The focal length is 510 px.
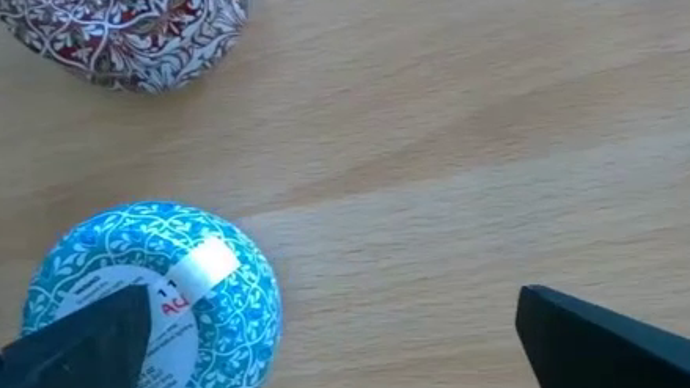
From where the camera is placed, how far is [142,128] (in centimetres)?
14.4

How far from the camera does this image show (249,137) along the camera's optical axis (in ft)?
0.473

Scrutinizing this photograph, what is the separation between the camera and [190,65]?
0.390 feet

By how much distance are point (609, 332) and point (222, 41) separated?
0.327ft

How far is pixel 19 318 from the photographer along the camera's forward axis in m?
0.140

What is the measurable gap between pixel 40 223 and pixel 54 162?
19mm

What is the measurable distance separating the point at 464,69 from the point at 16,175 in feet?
0.441

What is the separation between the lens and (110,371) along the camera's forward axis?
0.269 feet

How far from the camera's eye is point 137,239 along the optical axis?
10.4 centimetres

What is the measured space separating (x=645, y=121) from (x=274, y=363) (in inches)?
4.90

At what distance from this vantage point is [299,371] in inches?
5.62

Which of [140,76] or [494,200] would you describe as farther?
[494,200]

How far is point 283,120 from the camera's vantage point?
0.145m

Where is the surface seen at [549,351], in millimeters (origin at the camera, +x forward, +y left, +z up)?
(98, -38, -30)

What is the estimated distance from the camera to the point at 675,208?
149mm

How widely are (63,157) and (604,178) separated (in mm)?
155

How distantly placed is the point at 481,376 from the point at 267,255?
0.226 feet

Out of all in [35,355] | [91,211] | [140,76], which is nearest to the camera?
[35,355]

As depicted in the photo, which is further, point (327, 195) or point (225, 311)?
point (327, 195)

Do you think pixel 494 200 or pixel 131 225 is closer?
pixel 131 225

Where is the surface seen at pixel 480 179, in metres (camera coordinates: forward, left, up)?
(0.147, -0.037, 0.004)

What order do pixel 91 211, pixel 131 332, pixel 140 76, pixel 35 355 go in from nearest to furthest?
pixel 35 355
pixel 131 332
pixel 140 76
pixel 91 211

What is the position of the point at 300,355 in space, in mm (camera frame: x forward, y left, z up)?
(143, 13, -46)
